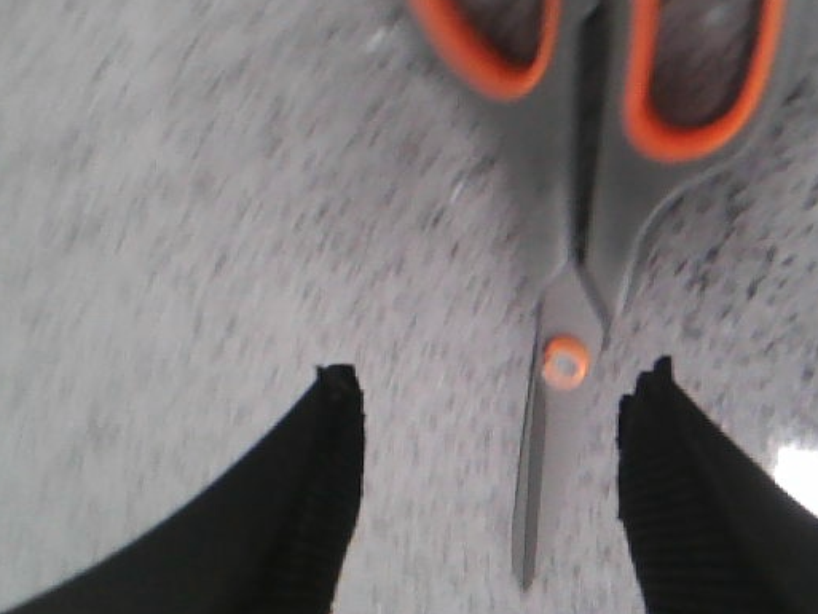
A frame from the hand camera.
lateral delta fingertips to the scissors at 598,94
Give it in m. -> 0.021 m to the right
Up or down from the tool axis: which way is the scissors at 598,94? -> up
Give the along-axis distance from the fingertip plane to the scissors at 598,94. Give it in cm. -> 5.0 cm
